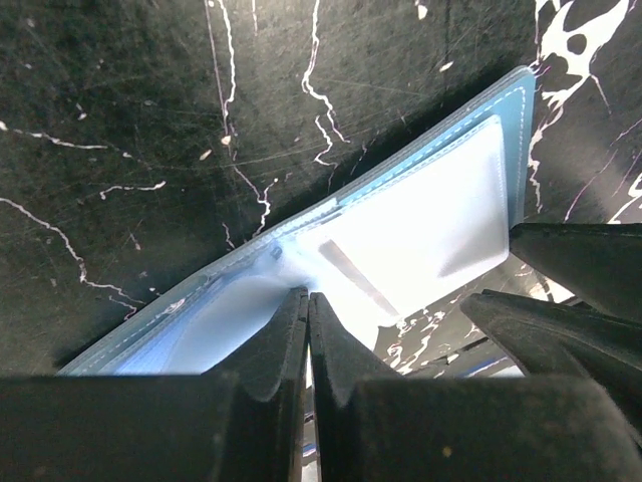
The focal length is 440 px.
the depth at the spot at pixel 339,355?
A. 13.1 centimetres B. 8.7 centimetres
B. 8.7 centimetres
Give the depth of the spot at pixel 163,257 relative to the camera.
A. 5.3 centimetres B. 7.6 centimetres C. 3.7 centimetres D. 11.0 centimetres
D. 11.0 centimetres
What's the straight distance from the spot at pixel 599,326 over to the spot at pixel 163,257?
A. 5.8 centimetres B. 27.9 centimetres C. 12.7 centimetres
C. 12.7 centimetres
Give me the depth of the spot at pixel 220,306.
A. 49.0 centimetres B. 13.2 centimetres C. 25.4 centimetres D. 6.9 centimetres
B. 13.2 centimetres
